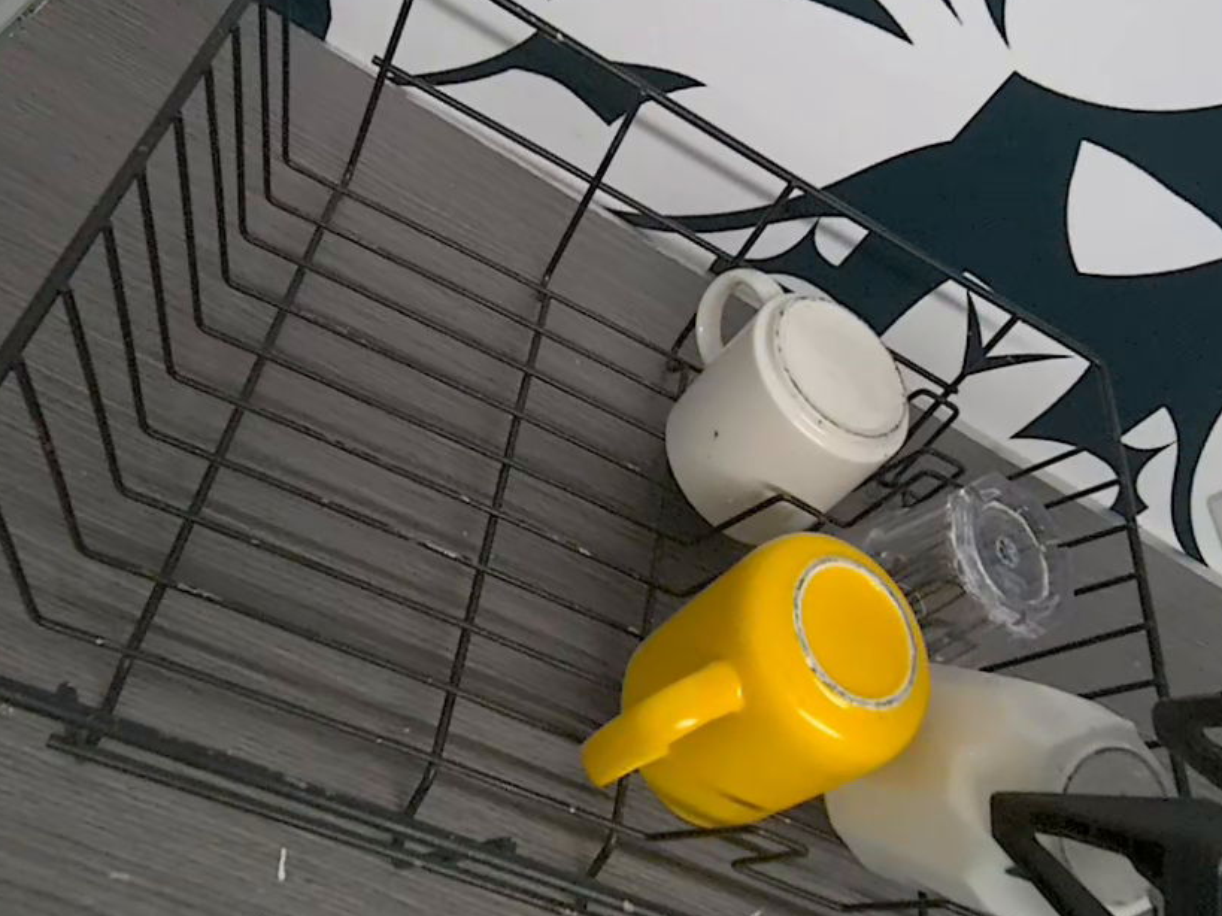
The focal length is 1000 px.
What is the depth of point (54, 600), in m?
0.339
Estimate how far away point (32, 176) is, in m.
0.423
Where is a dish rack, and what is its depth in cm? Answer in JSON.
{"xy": [308, 539], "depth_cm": 39.4}
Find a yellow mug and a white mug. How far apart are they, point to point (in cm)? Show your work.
Yellow mug: at (776, 694), depth ≈ 31.8 cm
White mug: at (796, 408), depth ≈ 41.3 cm
Offset in the image plane ≈ 9.4 cm
Depth offset = 41.3 - 31.8 = 9.5 cm
Distance = sqrt(offset in the image plane^2 + depth offset^2) = sqrt(9.4^2 + 9.5^2) = 13.4 cm
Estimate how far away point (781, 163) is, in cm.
58.6
